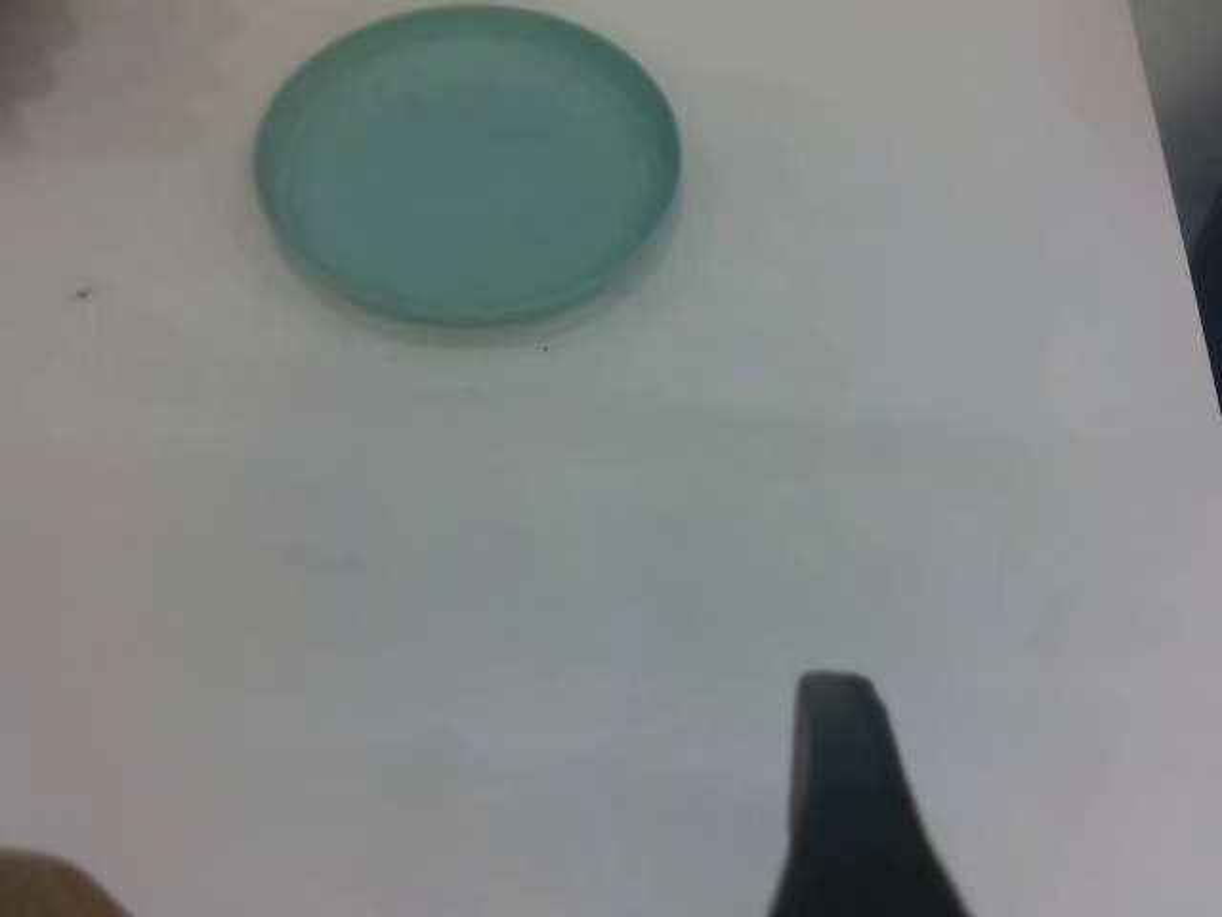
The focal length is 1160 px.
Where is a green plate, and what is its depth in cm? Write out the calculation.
Position in the image: (468, 163)
Endpoints: (256, 165), (678, 165)
Apparent size = 678 - 256 = 422 px
Real size: about 20.5 cm
Depth = focal length * real size / apparent size = 1160 * 20.5 / 422 = 56.4 cm
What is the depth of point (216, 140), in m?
0.589
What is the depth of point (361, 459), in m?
0.498
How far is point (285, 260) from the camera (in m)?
0.553
